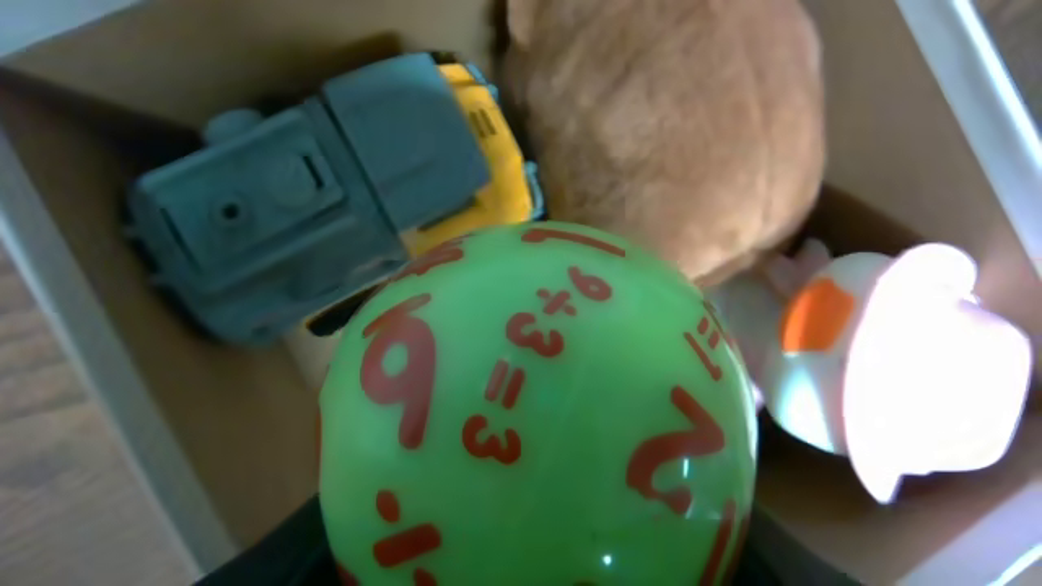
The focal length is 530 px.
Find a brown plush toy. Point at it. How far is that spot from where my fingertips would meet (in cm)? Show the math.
Where the fingertips would meet: at (519, 481), depth ≈ 9.5 cm
Brown plush toy: at (668, 113), depth ≈ 12.0 cm
Forward = object depth - fingertip depth = 12.0 - 9.5 = 2.5 cm
Right of the fingertips ≈ 3.4 cm
Down from the fingertips ≈ -7.5 cm
Distance = √(forward² + right² + down²) = √(2.5² + 3.4² + (-7.5)²) = 8.6 cm
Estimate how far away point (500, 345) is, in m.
0.06
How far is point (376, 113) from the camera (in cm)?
12.5
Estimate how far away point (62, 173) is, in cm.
11.2
